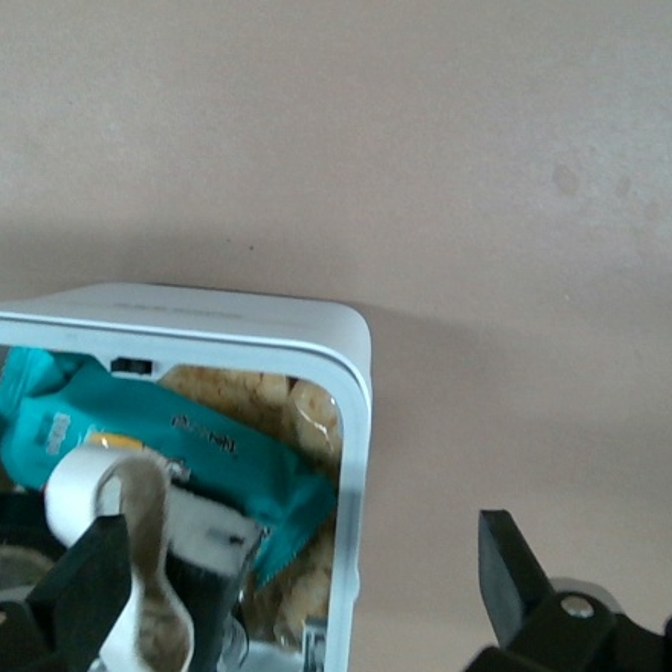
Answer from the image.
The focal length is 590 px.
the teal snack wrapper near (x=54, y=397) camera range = 18.7 centimetres
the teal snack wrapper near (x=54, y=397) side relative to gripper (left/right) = left
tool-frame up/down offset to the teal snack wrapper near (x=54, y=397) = 2.8 centimetres up
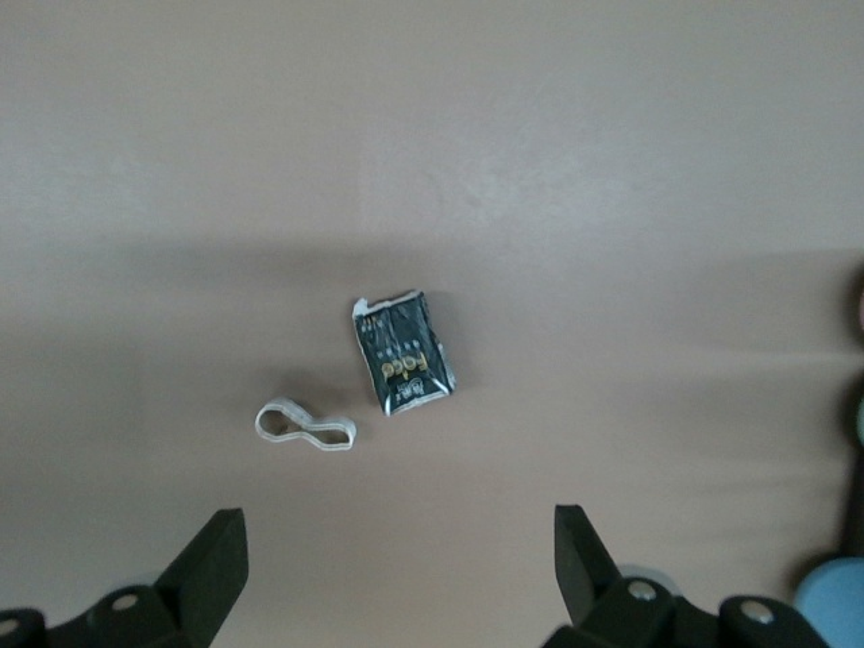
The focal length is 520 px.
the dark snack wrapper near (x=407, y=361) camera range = 34.3 centimetres
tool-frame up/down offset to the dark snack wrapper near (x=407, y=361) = 1.6 centimetres up
